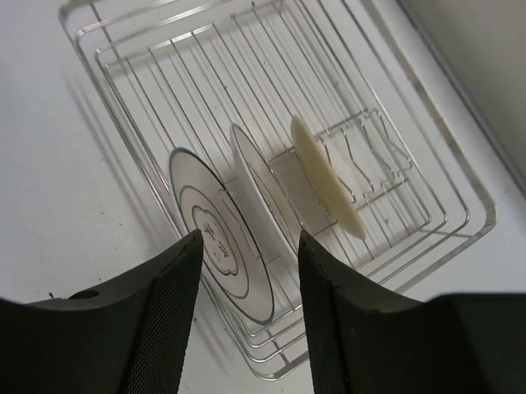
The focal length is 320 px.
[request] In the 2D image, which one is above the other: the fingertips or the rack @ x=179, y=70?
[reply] the rack @ x=179, y=70
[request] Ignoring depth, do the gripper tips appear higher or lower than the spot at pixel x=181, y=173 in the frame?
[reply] lower
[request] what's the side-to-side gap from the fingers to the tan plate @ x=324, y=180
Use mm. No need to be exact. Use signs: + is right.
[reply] +60
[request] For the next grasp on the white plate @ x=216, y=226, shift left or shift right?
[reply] left
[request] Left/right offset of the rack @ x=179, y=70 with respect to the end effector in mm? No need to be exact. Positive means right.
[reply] -106
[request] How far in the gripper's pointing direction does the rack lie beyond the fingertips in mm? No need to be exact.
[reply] 319
